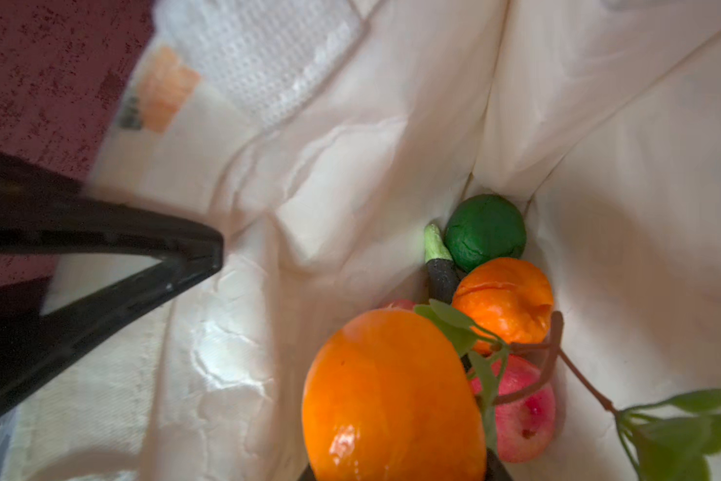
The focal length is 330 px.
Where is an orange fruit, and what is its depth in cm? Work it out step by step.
Position in the image: (390, 415)
Opposite edges: (310, 463), (478, 412)
Span in pixels = sqrt((478 - 310)^2 + (463 - 412)^2) = 176 px
Actual span: about 4.2 cm
Depth = focal length * actual span / span in pixels = 330 * 4.2 / 176 = 7.9 cm
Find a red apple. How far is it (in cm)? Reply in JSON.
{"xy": [523, 417], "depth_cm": 19.4}
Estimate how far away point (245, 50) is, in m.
0.079
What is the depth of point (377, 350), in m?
0.082
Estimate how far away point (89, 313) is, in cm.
9.6
